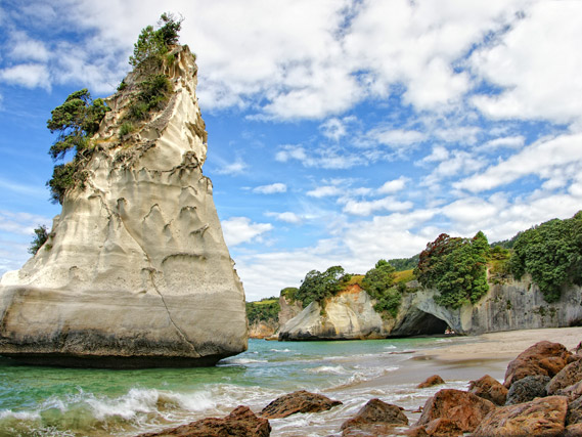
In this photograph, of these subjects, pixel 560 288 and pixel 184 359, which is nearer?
pixel 184 359

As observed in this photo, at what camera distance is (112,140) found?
20064 mm

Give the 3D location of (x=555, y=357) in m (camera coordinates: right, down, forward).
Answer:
(5.80, 3.05, 9.41)

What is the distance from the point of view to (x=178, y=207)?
18.8 metres

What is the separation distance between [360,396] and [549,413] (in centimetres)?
623

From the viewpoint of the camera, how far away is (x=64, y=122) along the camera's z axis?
21392 millimetres

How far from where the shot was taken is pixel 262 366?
19.4m

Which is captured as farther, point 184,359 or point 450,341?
point 450,341

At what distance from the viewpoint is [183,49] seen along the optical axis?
2461 cm

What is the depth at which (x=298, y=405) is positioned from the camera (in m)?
8.54

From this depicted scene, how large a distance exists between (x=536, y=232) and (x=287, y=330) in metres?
37.6

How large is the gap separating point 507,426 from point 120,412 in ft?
23.0

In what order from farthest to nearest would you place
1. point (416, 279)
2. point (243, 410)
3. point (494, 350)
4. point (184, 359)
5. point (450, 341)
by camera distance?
point (416, 279), point (450, 341), point (494, 350), point (184, 359), point (243, 410)

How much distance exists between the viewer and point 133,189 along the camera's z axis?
1818cm

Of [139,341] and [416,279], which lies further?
[416,279]

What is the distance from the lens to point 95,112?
22031 millimetres

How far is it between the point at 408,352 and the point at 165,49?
22.7 m

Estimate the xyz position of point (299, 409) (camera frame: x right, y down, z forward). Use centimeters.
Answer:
(16, 378, 843)

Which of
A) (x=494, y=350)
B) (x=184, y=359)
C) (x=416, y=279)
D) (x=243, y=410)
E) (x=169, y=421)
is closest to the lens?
(x=243, y=410)

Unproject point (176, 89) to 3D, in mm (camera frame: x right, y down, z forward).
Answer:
(-6093, -6845, 22607)

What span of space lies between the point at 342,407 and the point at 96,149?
16.0 m

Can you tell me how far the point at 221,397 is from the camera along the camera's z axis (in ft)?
35.8

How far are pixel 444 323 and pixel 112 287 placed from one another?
62.8 meters
